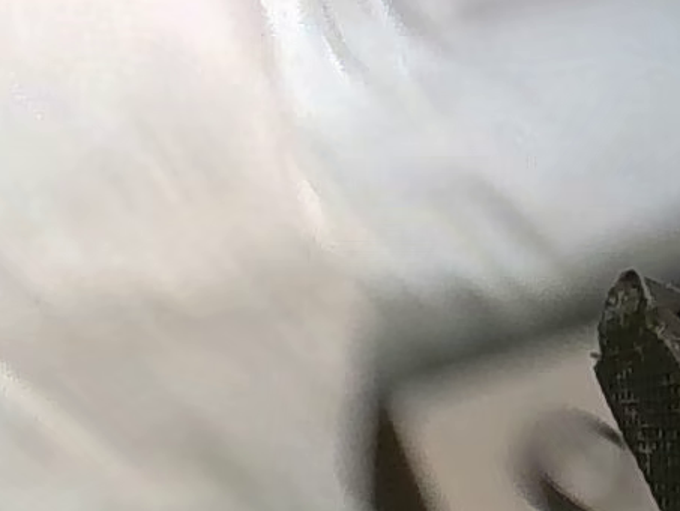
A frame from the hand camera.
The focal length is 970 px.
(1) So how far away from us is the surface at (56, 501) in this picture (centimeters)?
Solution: That's 37 centimeters.
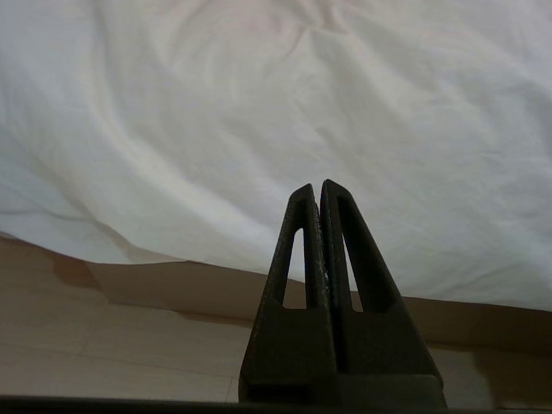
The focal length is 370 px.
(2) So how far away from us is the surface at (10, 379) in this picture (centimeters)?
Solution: That's 76 centimeters.
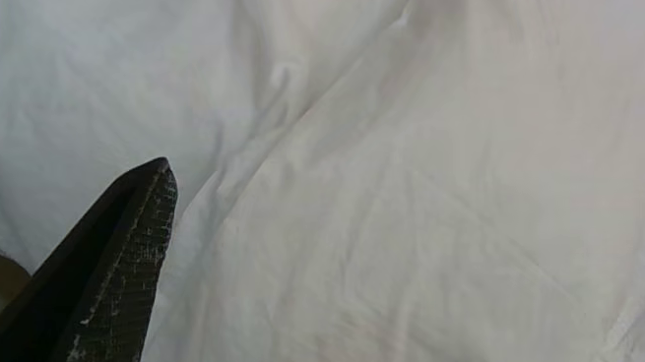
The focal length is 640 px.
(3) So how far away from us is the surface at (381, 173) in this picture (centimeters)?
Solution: That's 44 centimeters.
